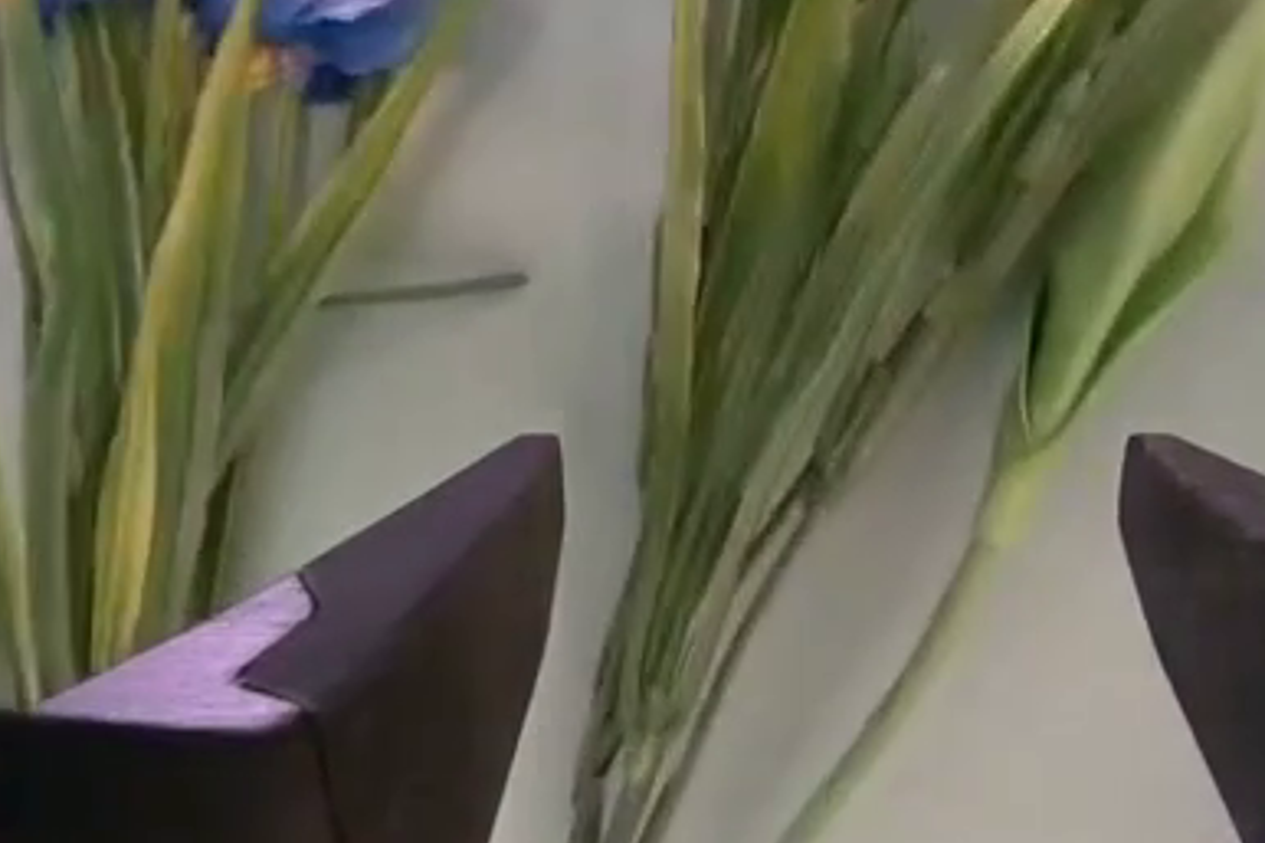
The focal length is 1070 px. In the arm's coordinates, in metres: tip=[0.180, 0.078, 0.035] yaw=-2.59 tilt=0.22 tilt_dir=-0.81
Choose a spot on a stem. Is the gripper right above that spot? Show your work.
Stem: at (1024, 470)
Going straight down, the gripper lands at: (859, 409)
Gap right in the picture ≈ 0.023 m
Gap up in the picture ≈ -0.009 m
Picture right, in the arm's axes = (cos(yaw), sin(yaw)) = (cos(-2.59), sin(-2.59)) = (-0.852, -0.524)
Picture up, in the arm's axes = (-sin(yaw), cos(yaw)) = (0.524, -0.852)
Move = gap right × picture right + gap up × picture up = 0.023 × (-0.852, -0.524) + (-0.009) × (0.524, -0.852) = (-0.024, -0.004) m
New position = tip + move = (0.180, 0.078) + (-0.024, -0.004) = (0.156, 0.074) m
Distance to move = √((-0.024)² + (-0.004)²) = 0.024 m
Lined up (within 0.02 m)? 0.024 ≥ 0.02, so no
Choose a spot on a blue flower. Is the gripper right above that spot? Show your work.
Blue flower: at (349, 11)
Going straight down, the gripper lands at: (859, 409)
Gap right in the picture ≈ -0.067 m
Gap up in the picture ≈ 0.051 m
Picture right, in the arm's axes = (cos(yaw), sin(yaw)) = (cos(-2.59), sin(-2.59)) = (-0.852, -0.524)
Picture up, in the arm's axes = (-sin(yaw), cos(yaw)) = (0.524, -0.852)
Move = gap right × picture right + gap up × picture up = -0.067 × (-0.852, -0.524) + 0.051 × (0.524, -0.852) = (0.084, -0.008) m
New position = tip + move = (0.180, 0.078) + (0.084, -0.008) = (0.264, 0.070) m
Distance to move = √(0.084² + (-0.008)²) = 0.084 m
Lined up (within 0.02 m)? 0.084 ≥ 0.02, so no
